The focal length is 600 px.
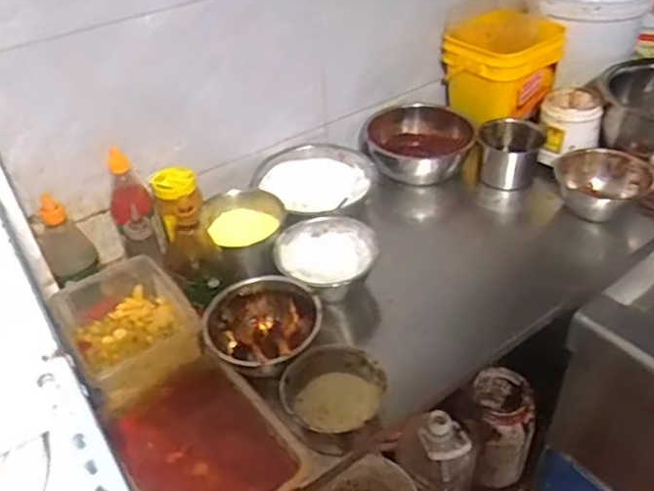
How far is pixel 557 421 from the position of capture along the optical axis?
3.792ft

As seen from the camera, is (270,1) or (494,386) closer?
(270,1)

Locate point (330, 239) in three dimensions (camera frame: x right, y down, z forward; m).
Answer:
(0.007, -0.011, 1.070)

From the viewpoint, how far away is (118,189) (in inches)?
40.23

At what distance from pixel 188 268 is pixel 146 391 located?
0.21 m

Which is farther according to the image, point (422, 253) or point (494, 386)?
point (494, 386)

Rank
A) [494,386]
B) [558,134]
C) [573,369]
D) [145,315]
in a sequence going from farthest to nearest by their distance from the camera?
1. [494,386]
2. [558,134]
3. [573,369]
4. [145,315]

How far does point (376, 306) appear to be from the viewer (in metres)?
1.09

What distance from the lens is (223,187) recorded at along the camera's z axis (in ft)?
3.78

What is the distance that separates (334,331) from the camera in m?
1.07

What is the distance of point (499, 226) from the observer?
118.4 cm

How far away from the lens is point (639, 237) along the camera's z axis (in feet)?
3.79

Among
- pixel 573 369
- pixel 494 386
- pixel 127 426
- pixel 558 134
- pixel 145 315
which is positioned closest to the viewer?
pixel 127 426

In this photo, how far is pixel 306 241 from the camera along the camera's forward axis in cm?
107.6

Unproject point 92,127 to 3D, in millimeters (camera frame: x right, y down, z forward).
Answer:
(-395, -198, 1021)

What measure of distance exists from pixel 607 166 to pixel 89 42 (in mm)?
948

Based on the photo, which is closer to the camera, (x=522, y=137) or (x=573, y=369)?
(x=573, y=369)

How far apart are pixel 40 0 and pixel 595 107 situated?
0.99 metres

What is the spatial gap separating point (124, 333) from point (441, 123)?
80.6cm

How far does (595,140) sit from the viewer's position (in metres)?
1.24

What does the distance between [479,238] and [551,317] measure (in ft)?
0.75

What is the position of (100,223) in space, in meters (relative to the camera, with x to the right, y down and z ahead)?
(-0.399, -0.039, 1.066)

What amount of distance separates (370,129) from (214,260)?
0.56 metres
